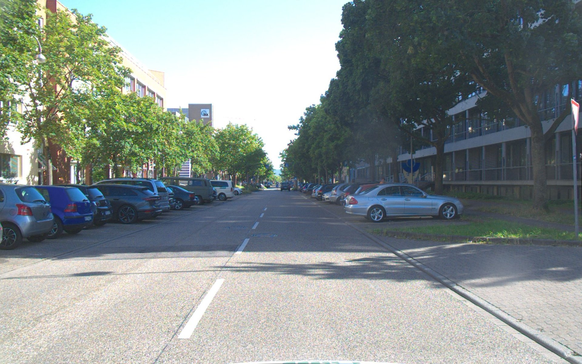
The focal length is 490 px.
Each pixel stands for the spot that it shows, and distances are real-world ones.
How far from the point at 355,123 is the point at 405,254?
2328 centimetres

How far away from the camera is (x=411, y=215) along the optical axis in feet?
63.9

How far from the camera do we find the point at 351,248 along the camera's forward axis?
11899 mm

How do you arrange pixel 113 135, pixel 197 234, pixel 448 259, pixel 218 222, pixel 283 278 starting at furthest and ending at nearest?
1. pixel 113 135
2. pixel 218 222
3. pixel 197 234
4. pixel 448 259
5. pixel 283 278

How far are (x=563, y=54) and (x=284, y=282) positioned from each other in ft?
37.1

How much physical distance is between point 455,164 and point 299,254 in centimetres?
4570

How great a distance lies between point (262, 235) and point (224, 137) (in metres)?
64.5

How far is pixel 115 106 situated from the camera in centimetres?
2754

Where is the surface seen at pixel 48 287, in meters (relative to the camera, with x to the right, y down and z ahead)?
(-3.74, 1.56, 7.42)

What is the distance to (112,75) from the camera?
91.8 ft

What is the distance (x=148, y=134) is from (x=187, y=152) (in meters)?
18.8

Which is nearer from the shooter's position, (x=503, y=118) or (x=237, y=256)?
(x=237, y=256)

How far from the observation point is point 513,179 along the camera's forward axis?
37.6 m

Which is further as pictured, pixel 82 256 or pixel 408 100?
pixel 408 100

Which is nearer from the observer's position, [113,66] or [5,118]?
[5,118]

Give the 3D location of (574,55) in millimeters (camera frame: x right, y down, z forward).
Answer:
(8166, -3439, 14340)

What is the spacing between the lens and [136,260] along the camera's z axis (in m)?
10.1

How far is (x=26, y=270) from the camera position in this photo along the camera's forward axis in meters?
9.15

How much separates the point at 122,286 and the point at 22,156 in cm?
3009

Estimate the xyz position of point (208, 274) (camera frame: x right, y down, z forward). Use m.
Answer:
(-1.47, 1.53, 8.25)

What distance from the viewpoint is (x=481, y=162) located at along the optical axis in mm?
46281

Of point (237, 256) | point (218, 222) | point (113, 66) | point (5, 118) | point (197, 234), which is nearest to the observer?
point (237, 256)

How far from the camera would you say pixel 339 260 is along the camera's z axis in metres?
9.87
